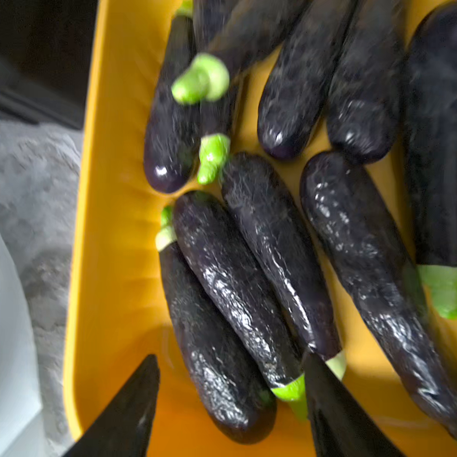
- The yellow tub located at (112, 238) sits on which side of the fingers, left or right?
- left
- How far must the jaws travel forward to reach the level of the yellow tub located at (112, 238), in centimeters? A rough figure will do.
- 10 centimeters
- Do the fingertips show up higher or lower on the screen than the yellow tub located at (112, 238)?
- lower
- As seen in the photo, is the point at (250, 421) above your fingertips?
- no
